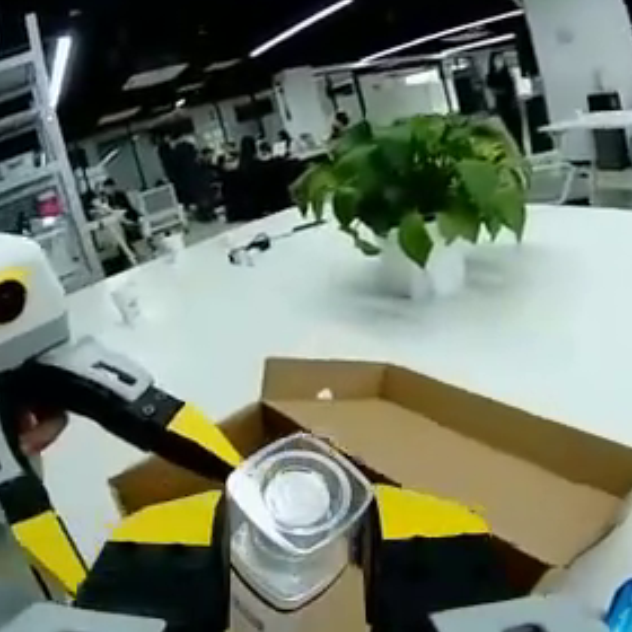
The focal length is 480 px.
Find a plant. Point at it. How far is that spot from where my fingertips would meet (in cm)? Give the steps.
Where the fingertips would meet: pixel (335, 479), depth ≈ 12.8 cm
Plant: pixel (416, 174), depth ≈ 64.0 cm
Forward = object depth - fingertip depth = 64.0 - 12.8 = 51.2 cm
Right of the fingertips ≈ 15.7 cm
Down from the fingertips ≈ -20.9 cm
Distance = √(forward² + right² + down²) = √(51.2² + 15.7² + (-20.9)²) = 57.5 cm
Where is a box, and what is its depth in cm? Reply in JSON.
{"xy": [547, 484], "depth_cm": 29.4}
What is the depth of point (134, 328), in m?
1.003
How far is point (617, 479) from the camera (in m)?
0.275
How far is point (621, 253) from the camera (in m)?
0.682
